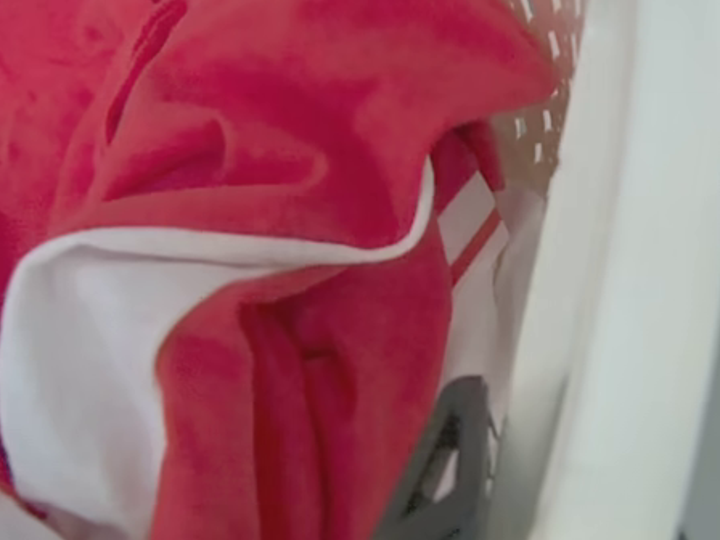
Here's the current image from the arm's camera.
closer one (the surface at column 330, row 29, the surface at column 68, row 79) ... surface at column 330, row 29
more distant: the surface at column 344, row 87 or the surface at column 28, row 13 ... surface at column 28, row 13
the surface at column 336, row 184–the surface at column 28, row 13 distance (centimetres) ... 10.7
depth to the surface at column 249, row 220 (centimetres) ... 13.7
measured depth of the surface at column 84, row 15 (centimetres) ... 20.3
